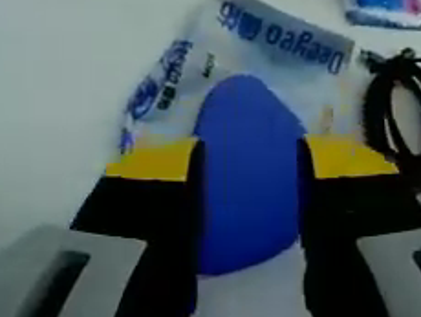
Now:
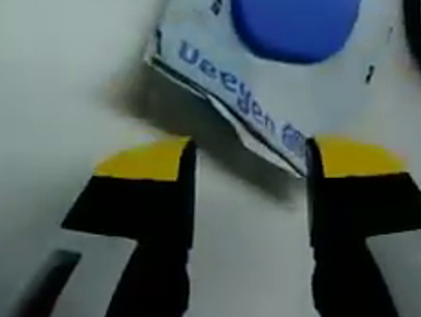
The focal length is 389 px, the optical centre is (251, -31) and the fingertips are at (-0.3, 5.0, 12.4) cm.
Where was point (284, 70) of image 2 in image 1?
[252, 275]
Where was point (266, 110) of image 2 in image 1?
out of view
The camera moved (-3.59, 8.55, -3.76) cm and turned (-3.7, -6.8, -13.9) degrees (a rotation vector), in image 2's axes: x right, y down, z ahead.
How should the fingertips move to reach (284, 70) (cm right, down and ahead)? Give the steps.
In image 1: (252, 275)
Lens distortion: too large to triangulate
Estimated depth ≈ 18.9 cm
Right of the camera = (x - centre x) * depth / focal length = (284 - 251) * 18.9 / 389 = 1.6 cm
Down from the camera = (y - centre y) * depth / focal length = (70 - (-31)) * 18.9 / 389 = 4.9 cm
From the fingertips = (right, down, depth) - fingertips = (1.6, 4.9, 18.9) - (-0.3, 5.0, 12.4) = (1.9, -0.1, 6.5) cm
Between the fingers? no
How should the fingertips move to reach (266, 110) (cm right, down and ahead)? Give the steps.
In image 1: out of view, so can't triangulate
Estimated depth ≈ 16.5 cm
Right of the camera ≈ 0.7 cm
Down from the camera ≈ 6.3 cm
From the fingertips = (right, down, depth) - fingertips = (0.7, 6.3, 16.5) - (-0.3, 5.0, 12.4) = (1.0, 1.3, 4.1) cm
Between the fingers? no
